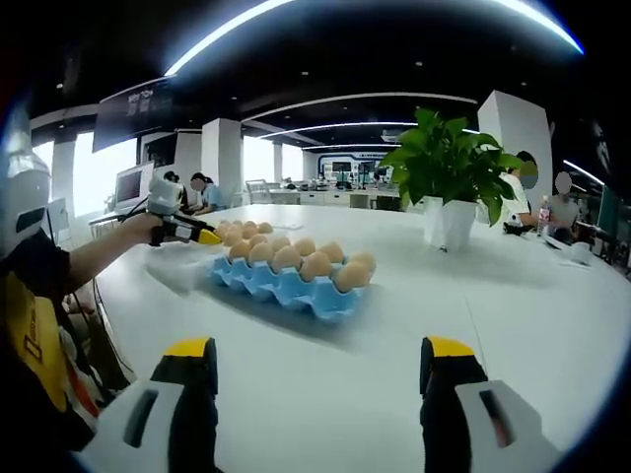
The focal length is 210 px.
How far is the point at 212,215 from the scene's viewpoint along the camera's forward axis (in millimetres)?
1020

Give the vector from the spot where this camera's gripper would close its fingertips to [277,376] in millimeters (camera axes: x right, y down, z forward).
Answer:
(-46, 58, 19)

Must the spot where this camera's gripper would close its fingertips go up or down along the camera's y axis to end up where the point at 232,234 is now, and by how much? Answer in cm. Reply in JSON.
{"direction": "up", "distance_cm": 7.4}

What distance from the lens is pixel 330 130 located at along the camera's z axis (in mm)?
5158

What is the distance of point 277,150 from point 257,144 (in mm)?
583

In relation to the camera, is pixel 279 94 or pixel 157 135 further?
pixel 157 135

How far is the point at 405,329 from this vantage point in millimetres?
201

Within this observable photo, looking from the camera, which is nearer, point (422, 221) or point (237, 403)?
point (237, 403)

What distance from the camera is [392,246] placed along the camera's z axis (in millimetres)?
485

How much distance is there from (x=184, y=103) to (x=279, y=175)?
127.48 inches

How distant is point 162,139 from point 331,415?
2555mm

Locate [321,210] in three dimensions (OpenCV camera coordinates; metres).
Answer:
(0.016, -0.171, 1.077)

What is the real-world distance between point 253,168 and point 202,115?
2.09m

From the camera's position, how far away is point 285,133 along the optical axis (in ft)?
16.59

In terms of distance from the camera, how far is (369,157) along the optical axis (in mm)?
5293

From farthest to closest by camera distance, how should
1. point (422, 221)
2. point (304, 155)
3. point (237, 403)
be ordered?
1. point (304, 155)
2. point (422, 221)
3. point (237, 403)

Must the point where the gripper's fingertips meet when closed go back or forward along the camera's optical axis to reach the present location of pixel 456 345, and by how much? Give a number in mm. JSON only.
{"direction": "back", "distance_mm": 46}

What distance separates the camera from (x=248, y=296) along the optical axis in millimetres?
274

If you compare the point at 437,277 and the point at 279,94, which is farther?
the point at 279,94

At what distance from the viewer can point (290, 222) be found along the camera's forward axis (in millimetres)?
773

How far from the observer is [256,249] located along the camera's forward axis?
0.30m

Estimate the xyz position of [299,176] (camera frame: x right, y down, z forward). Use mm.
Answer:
(-538, -1823, 5487)

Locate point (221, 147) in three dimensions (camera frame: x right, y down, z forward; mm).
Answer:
(-2115, -2081, 3797)

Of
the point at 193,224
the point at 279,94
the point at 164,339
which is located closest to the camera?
the point at 164,339

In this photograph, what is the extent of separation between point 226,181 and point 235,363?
184.17 inches

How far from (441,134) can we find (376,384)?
0.50 meters

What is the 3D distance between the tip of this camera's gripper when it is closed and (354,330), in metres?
0.09
